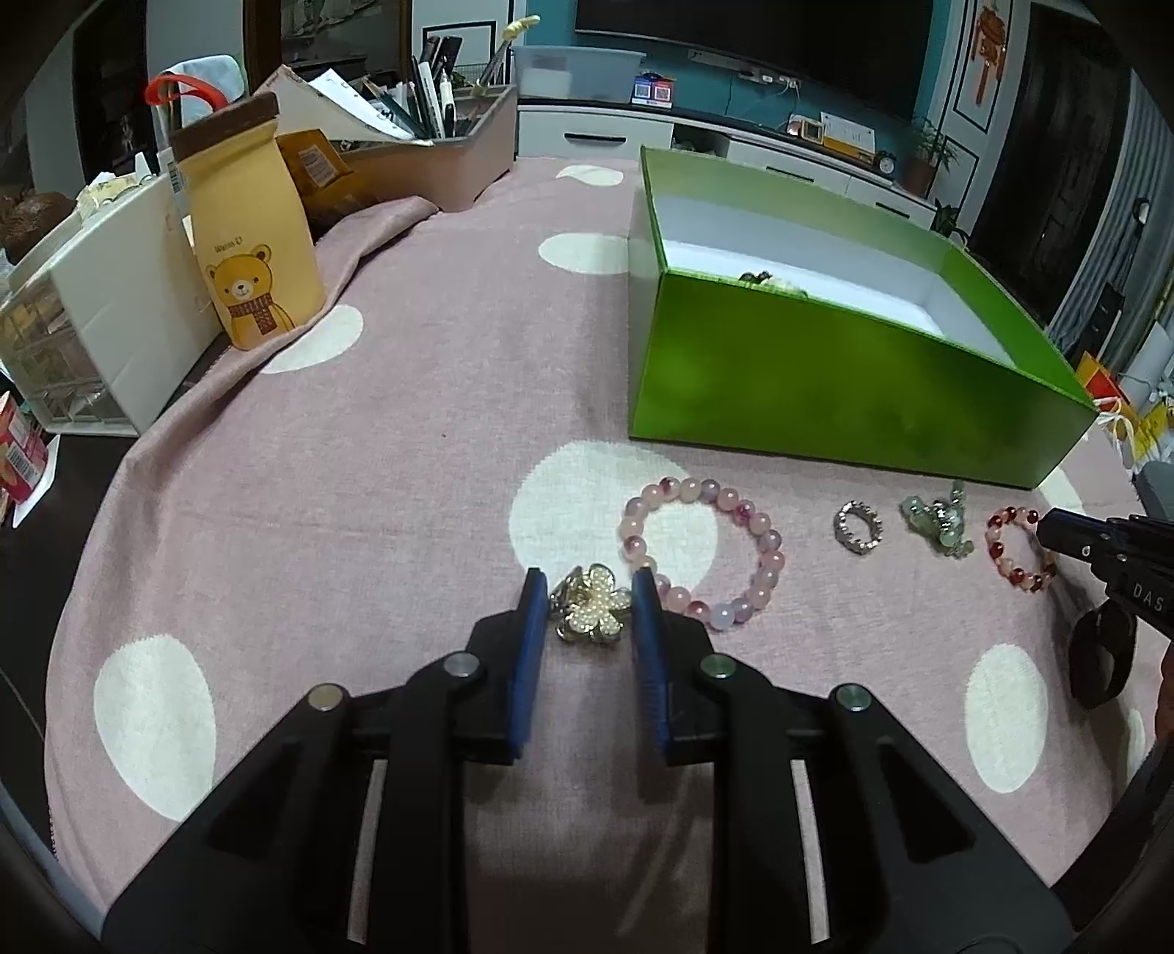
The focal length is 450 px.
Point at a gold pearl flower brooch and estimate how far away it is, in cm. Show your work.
Position in the image: (593, 606)
Edges: (590, 565), (590, 641)
Size in the image = 641 - 565 = 76 px
Actual size ≈ 2.2 cm
Distance = focal length · actual size / size in the image = 450 · 2.2 / 76 = 13.0 cm
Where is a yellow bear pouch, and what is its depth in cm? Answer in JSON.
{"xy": [246, 243], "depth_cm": 15.9}
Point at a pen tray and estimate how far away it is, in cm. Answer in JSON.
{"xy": [433, 155], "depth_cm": 28.2}
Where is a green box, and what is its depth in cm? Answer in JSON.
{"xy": [844, 397], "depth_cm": 14.8}
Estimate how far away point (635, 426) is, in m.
0.17
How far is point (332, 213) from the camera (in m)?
0.28
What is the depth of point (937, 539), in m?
0.16
